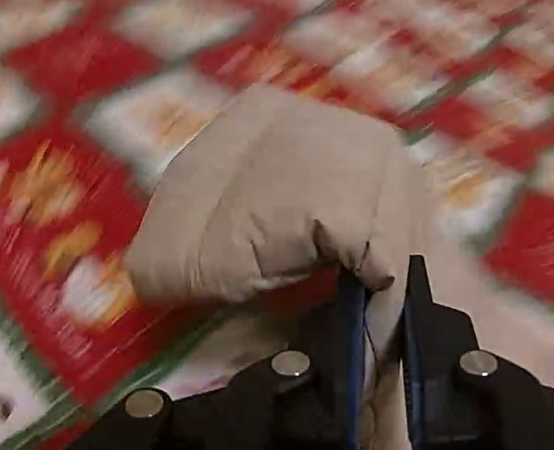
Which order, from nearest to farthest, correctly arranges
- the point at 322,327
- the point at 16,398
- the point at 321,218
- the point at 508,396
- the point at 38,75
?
the point at 508,396 < the point at 322,327 < the point at 321,218 < the point at 16,398 < the point at 38,75

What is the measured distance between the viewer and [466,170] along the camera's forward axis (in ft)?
1.083

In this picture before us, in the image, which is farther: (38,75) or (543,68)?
(543,68)

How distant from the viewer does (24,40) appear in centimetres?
33.1

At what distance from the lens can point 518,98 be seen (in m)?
0.422

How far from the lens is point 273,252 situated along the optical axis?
0.395 ft

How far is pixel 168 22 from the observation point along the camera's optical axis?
0.388 meters

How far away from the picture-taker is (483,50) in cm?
48.1

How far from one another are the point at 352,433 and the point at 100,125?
27.0 centimetres

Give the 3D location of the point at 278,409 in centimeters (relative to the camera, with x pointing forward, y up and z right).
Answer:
(7.4, -3.0, -0.1)

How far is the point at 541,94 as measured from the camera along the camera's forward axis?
44.3 cm

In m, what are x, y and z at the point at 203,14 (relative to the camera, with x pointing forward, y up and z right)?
(0.409, 0.191, -0.075)

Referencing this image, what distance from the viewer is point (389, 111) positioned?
36.3cm

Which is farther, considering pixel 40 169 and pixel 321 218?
pixel 40 169

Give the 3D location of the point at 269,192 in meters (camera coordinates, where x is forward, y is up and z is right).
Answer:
(0.128, 0.009, -0.002)

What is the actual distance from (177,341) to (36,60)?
0.252 m

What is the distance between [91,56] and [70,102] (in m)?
0.060

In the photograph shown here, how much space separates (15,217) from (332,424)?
22.1cm

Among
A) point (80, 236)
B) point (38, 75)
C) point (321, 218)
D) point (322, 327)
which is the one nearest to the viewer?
point (322, 327)

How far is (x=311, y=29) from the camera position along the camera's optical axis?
42.8 cm

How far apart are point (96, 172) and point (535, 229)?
291 millimetres

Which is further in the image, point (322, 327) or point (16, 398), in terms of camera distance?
point (16, 398)

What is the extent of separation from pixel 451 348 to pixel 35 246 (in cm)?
21.1
